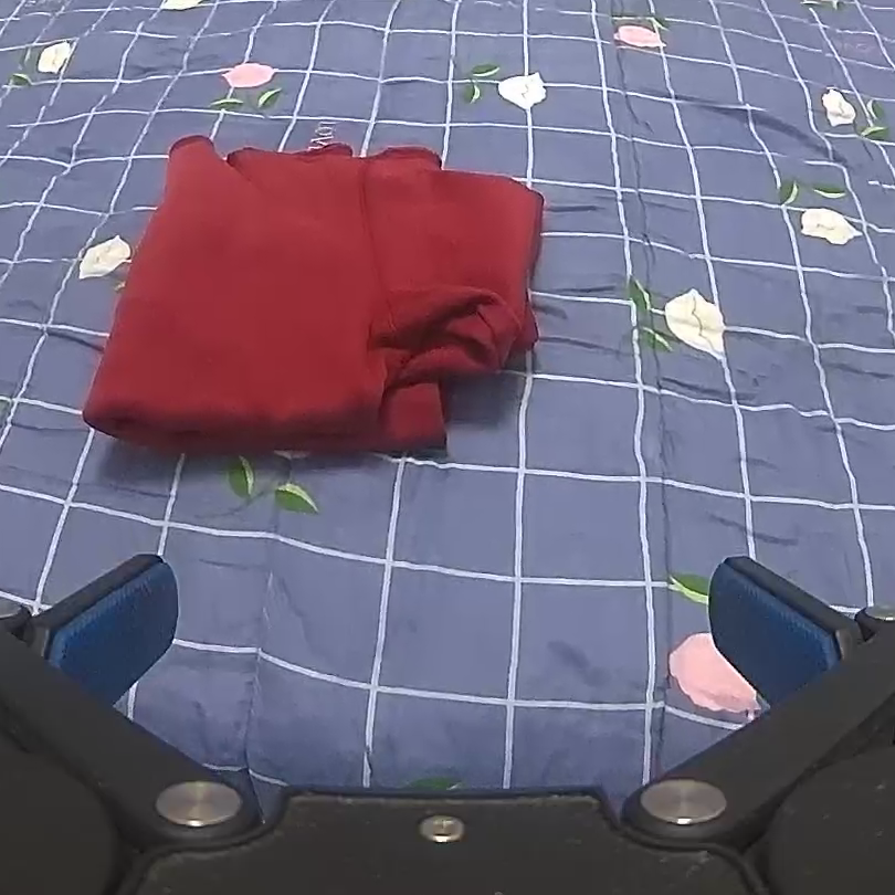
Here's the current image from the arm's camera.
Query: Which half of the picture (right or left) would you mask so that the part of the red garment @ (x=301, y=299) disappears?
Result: left
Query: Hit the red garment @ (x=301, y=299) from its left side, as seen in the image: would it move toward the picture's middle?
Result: yes
